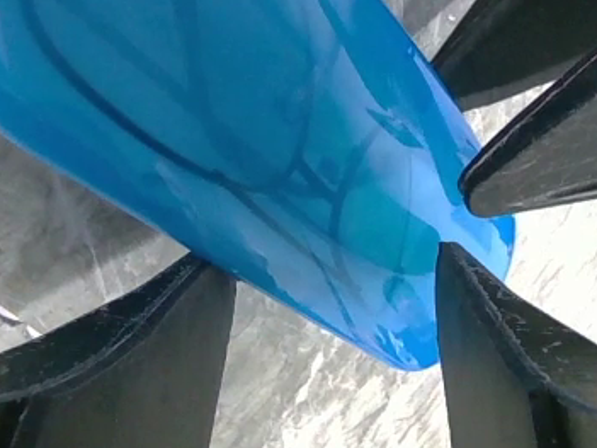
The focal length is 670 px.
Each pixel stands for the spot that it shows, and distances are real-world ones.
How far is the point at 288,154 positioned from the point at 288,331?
9.2 centimetres

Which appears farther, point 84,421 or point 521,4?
point 521,4

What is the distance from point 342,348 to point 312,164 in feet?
0.358

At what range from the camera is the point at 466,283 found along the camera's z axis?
11.2 centimetres

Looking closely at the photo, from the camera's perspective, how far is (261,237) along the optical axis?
0.126 meters

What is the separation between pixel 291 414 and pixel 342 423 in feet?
0.089

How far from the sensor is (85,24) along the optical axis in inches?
3.89

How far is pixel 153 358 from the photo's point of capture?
9.6 cm

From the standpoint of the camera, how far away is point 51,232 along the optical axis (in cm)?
14.6

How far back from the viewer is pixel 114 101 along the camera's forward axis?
0.344ft

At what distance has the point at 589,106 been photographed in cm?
11.4

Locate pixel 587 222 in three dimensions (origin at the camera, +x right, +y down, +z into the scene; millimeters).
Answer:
(125, -1, 279)

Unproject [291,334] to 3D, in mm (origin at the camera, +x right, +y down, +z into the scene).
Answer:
(-2, 33, 202)

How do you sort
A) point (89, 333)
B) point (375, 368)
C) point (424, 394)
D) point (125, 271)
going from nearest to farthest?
point (89, 333)
point (125, 271)
point (375, 368)
point (424, 394)

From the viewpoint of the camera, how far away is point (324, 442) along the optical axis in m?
0.235

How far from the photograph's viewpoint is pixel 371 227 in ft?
0.442

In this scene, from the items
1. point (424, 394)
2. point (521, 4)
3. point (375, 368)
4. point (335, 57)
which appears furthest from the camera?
point (424, 394)

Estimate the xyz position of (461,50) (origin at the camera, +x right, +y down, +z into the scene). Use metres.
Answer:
(0.038, -0.040, 0.148)

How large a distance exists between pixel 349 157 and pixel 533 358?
5.7 cm

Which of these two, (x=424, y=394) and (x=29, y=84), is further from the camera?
(x=424, y=394)

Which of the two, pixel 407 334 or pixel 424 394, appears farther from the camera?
pixel 424 394

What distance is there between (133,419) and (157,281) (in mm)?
31
